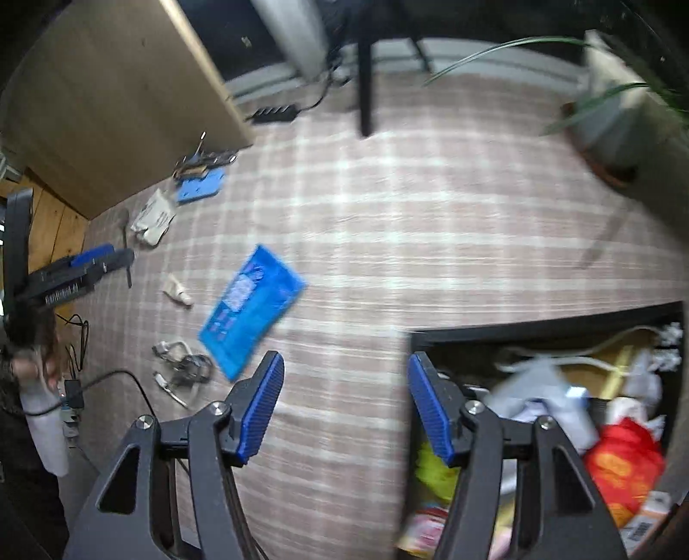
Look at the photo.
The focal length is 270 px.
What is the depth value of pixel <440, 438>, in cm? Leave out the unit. 6.9
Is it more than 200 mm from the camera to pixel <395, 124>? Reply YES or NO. YES
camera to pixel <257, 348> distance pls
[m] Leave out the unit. 0.246
